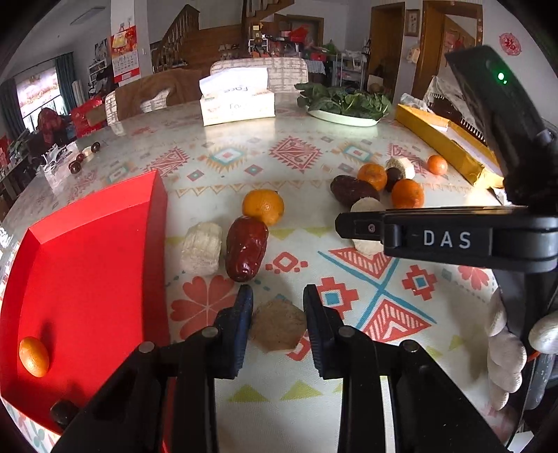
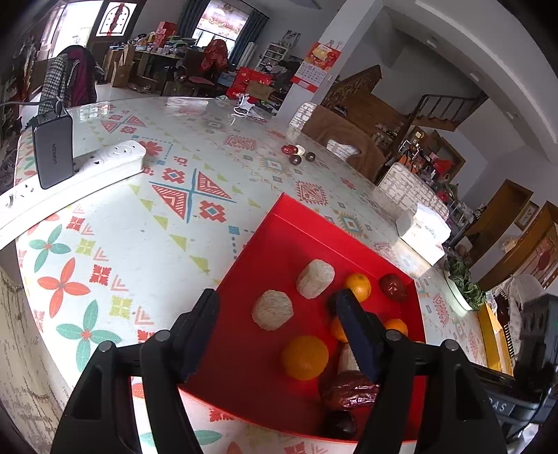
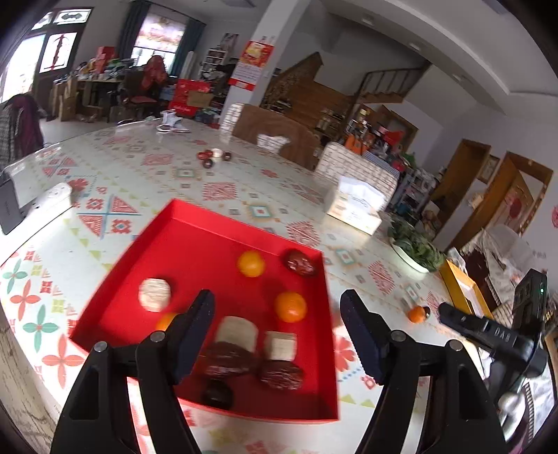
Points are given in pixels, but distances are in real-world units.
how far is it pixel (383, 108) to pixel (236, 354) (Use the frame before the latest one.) Somewhere around 488.2 cm.
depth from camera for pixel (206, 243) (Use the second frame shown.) About 20.3 cm from the camera.
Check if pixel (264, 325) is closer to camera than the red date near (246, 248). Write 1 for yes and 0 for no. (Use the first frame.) 1
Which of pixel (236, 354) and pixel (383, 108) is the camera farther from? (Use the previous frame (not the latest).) It's pixel (383, 108).
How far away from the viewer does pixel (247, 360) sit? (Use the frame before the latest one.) I'd estimate 13.8 cm.
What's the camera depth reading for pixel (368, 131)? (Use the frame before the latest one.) 319.4 cm.
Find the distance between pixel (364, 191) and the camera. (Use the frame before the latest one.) It's about 57.9 cm away.
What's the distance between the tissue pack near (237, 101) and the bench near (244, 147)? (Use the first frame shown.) About 12.8 cm.
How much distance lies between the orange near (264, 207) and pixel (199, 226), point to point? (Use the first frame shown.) About 4.9 cm, straight-line.
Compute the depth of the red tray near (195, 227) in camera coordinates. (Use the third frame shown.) I'd estimate 29.9 cm.
